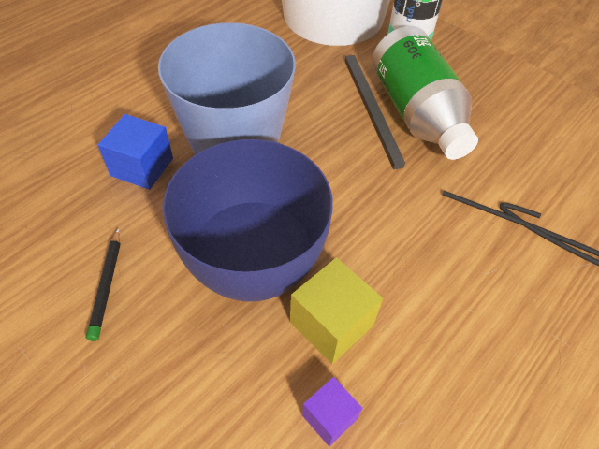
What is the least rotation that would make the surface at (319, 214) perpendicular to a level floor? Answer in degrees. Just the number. 11
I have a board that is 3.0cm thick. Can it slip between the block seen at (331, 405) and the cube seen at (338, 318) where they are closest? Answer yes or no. no
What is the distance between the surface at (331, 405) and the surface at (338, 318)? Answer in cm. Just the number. 5.3
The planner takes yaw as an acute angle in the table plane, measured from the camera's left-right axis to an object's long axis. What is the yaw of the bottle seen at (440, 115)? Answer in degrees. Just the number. 73
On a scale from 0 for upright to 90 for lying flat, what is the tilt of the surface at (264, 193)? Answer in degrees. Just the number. 20
